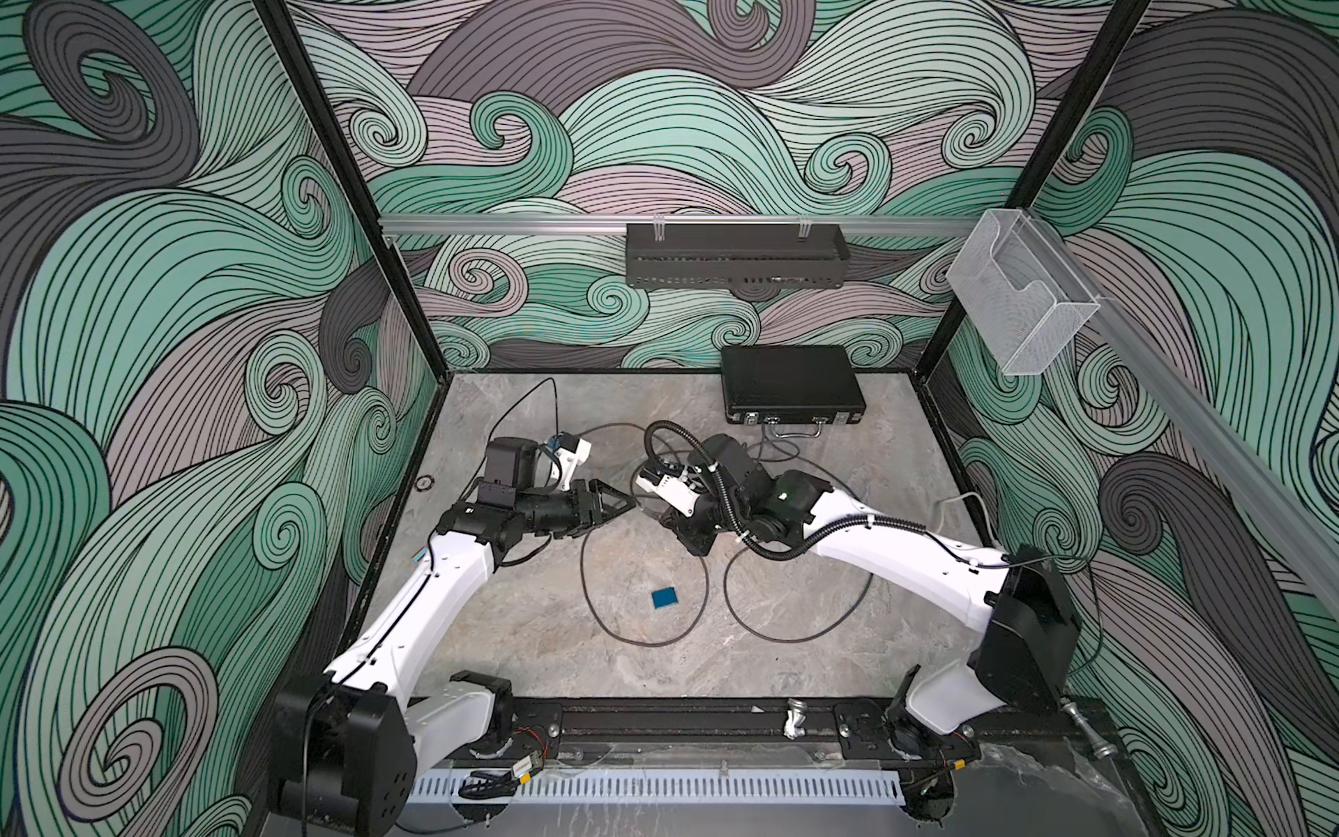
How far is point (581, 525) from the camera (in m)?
0.68
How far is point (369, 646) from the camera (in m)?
0.44
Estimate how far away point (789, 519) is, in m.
0.54
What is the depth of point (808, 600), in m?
0.88
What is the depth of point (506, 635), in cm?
84.3
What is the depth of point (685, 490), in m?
0.69
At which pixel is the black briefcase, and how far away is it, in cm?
(748, 373), 122.5 cm
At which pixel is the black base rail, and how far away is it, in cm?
(706, 729), 76.2 cm
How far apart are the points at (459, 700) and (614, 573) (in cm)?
35.7
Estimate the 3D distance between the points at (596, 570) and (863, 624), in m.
0.47
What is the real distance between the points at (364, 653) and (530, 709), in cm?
41.2
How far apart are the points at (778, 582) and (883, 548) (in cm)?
44.1
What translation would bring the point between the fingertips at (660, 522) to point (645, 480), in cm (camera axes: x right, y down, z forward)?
-2.1, -7.6, -8.7
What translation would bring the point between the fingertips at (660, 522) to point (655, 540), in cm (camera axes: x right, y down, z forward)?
-0.9, 7.1, 17.0
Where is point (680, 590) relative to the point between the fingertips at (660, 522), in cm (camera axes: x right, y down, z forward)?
3.5, 14.4, 11.0
